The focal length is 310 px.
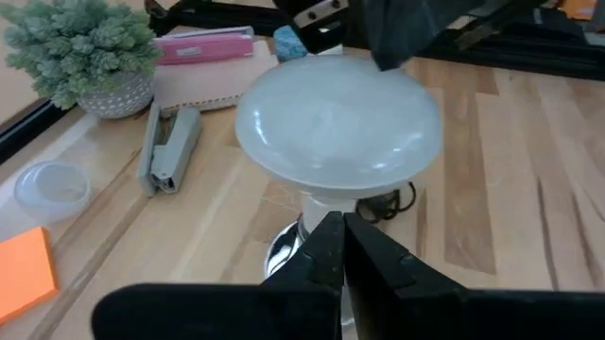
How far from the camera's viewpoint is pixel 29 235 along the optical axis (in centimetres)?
28.2

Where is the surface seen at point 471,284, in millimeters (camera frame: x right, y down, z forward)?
(140, 94, 256)

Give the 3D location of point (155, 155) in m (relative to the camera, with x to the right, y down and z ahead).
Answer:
(-0.158, -0.019, 0.321)

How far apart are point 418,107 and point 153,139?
0.29 m

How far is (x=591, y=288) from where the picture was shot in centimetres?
25.3

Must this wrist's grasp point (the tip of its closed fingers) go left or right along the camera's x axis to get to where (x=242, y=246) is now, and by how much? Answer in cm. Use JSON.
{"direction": "left", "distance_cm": 6.8}

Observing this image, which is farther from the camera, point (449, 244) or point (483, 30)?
point (483, 30)

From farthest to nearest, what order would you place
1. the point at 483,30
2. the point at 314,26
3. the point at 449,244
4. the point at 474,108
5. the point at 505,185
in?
the point at 483,30
the point at 474,108
the point at 505,185
the point at 449,244
the point at 314,26

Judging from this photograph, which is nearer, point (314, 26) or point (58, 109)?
point (314, 26)

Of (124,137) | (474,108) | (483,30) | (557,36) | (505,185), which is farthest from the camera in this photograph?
(557,36)

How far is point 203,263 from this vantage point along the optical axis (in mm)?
270

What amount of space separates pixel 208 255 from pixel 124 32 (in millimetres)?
261

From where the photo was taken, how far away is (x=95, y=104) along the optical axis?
14.18 inches

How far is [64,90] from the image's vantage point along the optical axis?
32.6 centimetres

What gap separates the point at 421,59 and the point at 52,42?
1.583ft

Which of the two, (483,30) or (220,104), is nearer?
(220,104)

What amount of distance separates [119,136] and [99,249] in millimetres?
159

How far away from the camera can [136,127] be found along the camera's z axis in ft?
1.28

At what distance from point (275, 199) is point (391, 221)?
0.385ft

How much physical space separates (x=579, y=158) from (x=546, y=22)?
30.4 centimetres

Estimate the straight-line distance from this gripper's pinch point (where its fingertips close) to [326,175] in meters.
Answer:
0.02

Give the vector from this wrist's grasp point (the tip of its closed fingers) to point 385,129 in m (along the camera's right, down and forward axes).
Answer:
(0.020, -0.036, 0.006)

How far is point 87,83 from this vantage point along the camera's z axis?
0.32m

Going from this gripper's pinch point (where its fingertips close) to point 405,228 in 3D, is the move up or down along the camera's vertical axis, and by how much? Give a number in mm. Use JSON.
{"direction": "down", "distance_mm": 33}

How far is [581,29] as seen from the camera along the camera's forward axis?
1.676 feet

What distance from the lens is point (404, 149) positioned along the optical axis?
0.375ft

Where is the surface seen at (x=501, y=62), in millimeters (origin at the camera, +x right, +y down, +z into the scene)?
(305, -172, 470)
